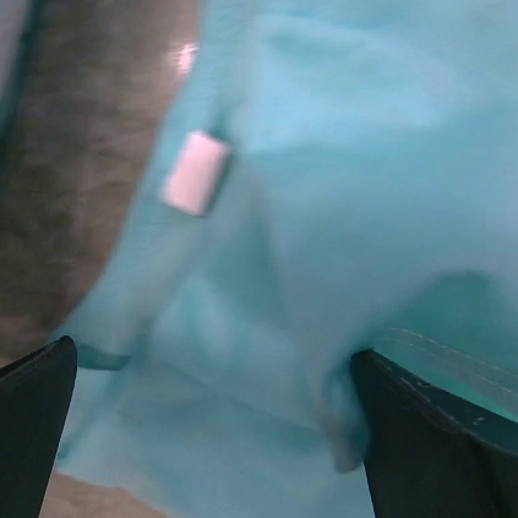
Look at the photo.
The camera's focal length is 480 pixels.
Will the fingertips stop short of the teal cloth at [418, 207] if the gripper is pushed forward 0.015 metres? yes
Identify the direction, left or right, in which the teal cloth at [418, 207] must move to be horizontally centred in the picture. left
